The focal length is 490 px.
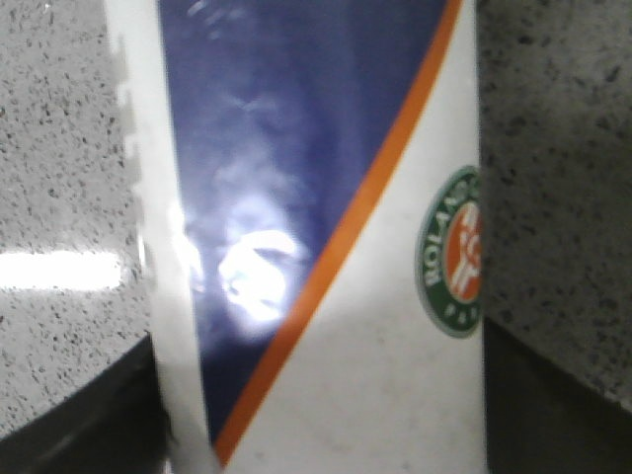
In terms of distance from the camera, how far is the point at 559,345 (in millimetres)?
132

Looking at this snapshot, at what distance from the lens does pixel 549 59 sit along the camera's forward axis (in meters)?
0.122

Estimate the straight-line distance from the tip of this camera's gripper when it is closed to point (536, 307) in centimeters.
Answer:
6.1

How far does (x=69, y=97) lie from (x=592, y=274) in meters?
0.176

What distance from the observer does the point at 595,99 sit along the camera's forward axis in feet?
0.393

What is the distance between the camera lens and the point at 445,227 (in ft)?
0.253

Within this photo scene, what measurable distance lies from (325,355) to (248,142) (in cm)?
3.5

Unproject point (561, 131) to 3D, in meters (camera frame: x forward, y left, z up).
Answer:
(0.124, -0.063, 0.024)

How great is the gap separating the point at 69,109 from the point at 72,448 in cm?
14.0

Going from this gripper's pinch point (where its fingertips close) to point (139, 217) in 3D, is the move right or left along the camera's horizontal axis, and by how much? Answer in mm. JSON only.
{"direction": "left", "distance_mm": 31}

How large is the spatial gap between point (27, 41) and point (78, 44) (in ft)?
0.079

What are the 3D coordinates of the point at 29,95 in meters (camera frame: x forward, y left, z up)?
(0.182, 0.105, 0.048)

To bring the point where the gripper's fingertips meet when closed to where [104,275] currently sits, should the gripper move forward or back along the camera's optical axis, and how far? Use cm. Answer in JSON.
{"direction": "forward", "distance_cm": 6.8}

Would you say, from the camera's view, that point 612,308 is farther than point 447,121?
Yes

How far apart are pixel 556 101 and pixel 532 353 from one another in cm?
6.5

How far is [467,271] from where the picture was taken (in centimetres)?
8.1

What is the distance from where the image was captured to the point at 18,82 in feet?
0.598

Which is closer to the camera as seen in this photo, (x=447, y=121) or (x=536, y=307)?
(x=447, y=121)

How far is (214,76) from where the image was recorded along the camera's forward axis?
0.231 feet

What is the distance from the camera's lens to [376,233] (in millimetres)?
73

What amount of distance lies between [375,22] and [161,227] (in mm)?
44

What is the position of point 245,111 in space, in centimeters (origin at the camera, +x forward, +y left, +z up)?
(7.1, 1.0, 1.7)

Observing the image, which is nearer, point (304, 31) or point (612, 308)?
point (304, 31)

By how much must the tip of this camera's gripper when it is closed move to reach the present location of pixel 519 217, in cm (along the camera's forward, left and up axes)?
(1.4, -5.2, 3.4)

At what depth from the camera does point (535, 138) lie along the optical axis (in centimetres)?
12.6
